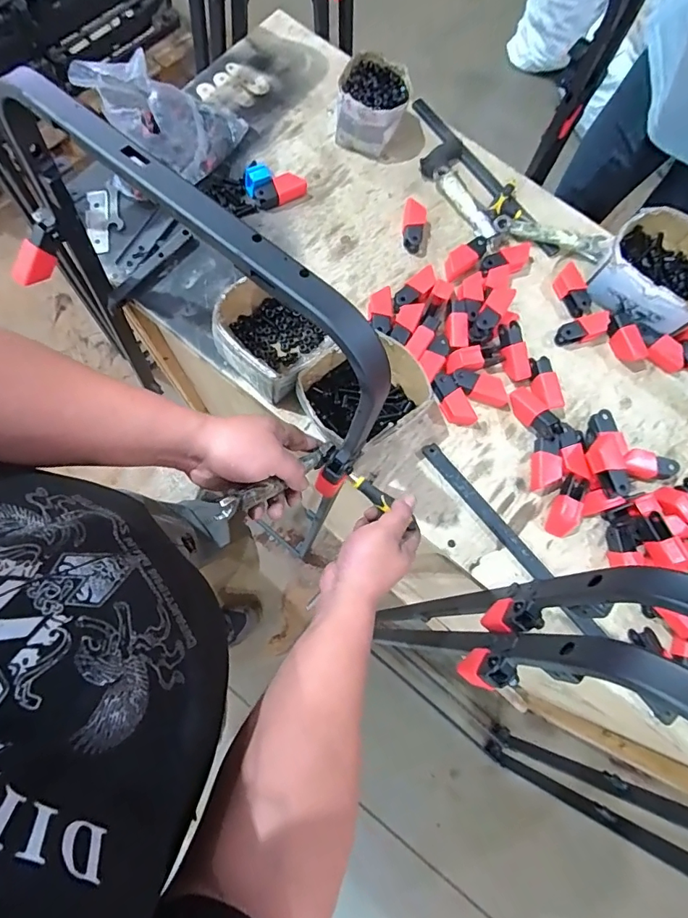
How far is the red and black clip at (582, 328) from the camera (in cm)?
71.5
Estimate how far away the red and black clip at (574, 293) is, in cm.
73.1
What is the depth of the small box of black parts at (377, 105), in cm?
78.3
